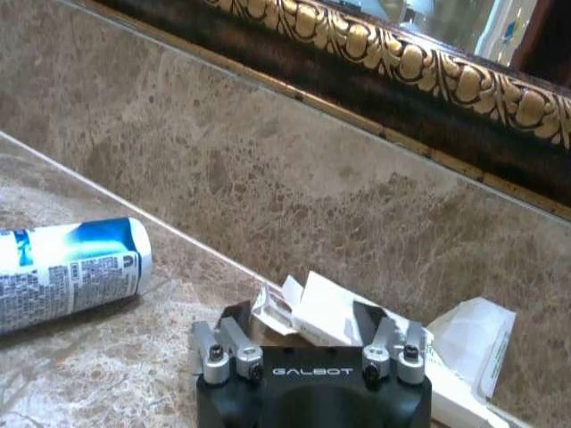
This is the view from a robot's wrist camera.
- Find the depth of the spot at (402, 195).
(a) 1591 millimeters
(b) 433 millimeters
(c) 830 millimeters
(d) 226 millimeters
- d
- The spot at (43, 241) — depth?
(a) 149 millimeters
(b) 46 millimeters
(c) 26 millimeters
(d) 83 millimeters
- a
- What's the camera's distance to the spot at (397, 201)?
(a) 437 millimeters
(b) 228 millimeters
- b
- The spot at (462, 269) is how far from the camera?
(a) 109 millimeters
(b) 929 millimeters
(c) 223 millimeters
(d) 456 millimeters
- c
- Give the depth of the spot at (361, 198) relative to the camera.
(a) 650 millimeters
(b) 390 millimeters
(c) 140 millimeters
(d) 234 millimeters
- d
